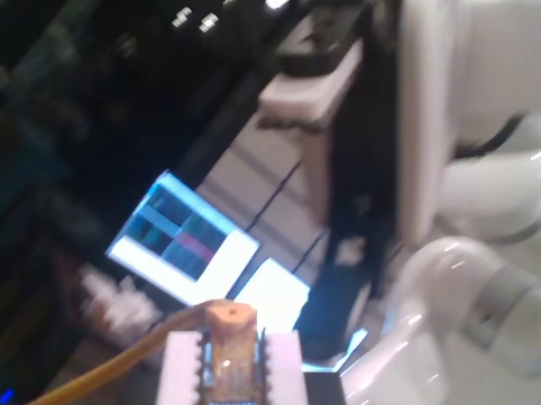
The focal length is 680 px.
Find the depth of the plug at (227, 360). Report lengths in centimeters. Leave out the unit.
13.3
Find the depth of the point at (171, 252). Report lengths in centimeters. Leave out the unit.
387.9
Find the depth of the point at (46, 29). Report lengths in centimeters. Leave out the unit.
397.8
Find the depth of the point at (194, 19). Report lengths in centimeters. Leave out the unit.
421.2
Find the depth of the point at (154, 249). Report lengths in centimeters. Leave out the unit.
385.8
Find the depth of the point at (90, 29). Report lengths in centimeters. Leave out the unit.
404.9
